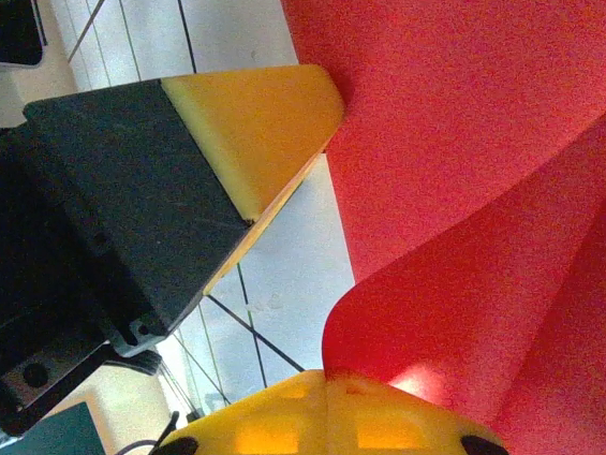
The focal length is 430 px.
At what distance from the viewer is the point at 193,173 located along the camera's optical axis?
0.090 metres

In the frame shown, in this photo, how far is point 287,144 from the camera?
0.096 m

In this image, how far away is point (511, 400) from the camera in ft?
0.310

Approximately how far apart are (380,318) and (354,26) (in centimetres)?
7.3

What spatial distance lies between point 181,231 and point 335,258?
2.36 inches

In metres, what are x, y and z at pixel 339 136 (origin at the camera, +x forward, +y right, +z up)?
(0.119, 0.010, 0.025)

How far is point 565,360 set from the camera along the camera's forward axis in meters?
0.081

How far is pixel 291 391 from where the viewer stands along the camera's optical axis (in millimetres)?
78

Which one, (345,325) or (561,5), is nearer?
(561,5)

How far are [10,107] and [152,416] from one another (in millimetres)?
513

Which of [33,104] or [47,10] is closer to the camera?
[33,104]

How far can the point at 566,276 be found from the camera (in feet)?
0.248

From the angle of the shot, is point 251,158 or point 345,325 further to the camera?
point 345,325

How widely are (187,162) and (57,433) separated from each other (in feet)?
2.313

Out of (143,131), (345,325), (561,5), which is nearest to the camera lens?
(561,5)

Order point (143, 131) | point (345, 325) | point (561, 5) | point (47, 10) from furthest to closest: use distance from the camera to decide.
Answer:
point (47, 10)
point (345, 325)
point (143, 131)
point (561, 5)

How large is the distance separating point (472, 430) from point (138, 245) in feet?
0.248

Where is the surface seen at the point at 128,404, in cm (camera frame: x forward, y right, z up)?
(68.5, -28.3, -28.6)

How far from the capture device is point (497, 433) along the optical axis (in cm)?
10.0

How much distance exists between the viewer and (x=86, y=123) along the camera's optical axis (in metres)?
0.091

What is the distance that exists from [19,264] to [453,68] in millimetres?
103

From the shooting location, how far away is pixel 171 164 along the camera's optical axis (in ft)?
0.297

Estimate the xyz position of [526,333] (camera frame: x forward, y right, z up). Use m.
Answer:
(0.086, 0.047, -0.022)
